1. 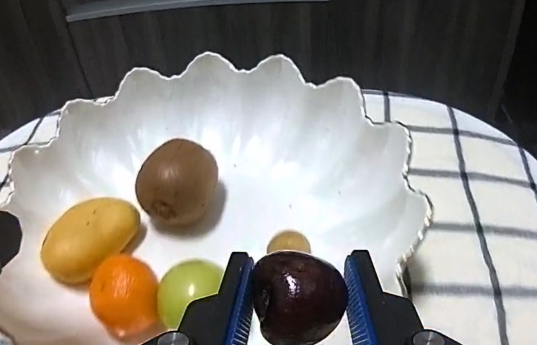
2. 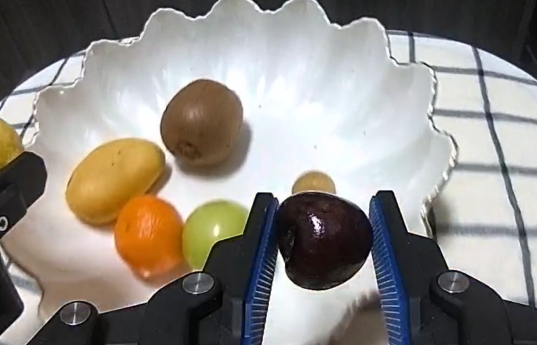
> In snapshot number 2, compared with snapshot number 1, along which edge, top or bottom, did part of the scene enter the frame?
bottom
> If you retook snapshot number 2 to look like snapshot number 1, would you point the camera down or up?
up
